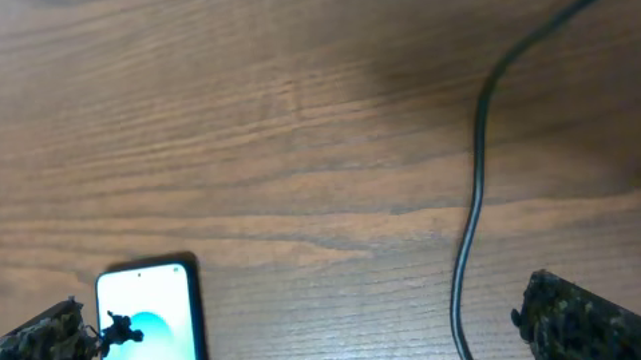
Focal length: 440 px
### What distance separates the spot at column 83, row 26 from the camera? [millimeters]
323

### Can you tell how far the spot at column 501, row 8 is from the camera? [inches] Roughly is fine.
10

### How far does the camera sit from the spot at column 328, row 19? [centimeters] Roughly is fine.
27

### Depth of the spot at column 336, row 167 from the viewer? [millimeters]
257

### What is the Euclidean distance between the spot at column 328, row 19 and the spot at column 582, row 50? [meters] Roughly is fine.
0.14

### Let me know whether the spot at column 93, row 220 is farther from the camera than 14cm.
yes

